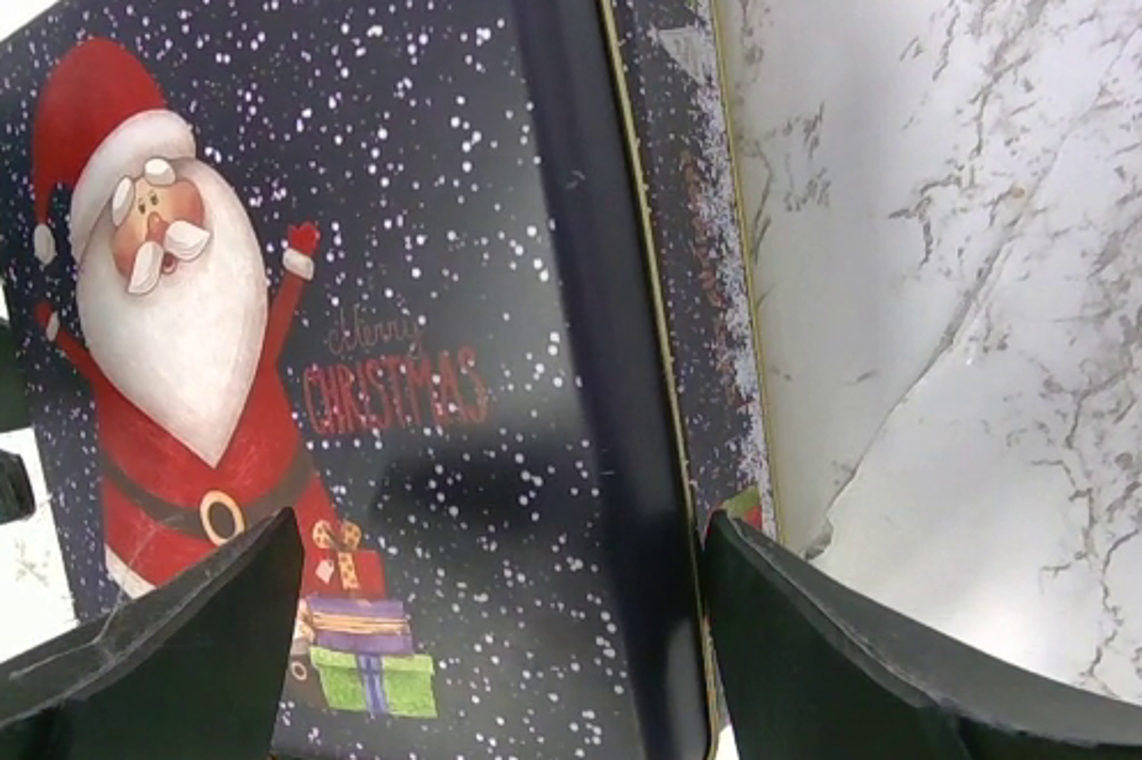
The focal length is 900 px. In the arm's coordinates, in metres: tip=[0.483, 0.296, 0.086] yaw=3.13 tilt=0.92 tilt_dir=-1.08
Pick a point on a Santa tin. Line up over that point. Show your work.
Santa tin: pixel (371, 247)
Going straight down, the gripper lands at: (497, 542)
Gap right in the image ~ -0.018 m
Gap up in the image ~ 0.049 m
Image right, in the arm's axes = (cos(yaw), sin(yaw)) = (cos(3.13), sin(3.13)) = (-1.000, 0.012)
Image up, in the arm's axes = (-sin(yaw), cos(yaw)) = (-0.012, -1.000)
Move = gap right * image right + gap up * image up = -0.018 * (-1.000, 0.012) + 0.049 * (-0.012, -1.000) = (0.017, -0.049) m
Goal = tip + move = (0.483, 0.296) + (0.017, -0.049) = (0.500, 0.247) m
Distance to move = sqrt(0.017**2 + (-0.049)**2) = 0.052 m
Lined up before the move (within 0.02 m)? 0.052 >= 0.02, so no
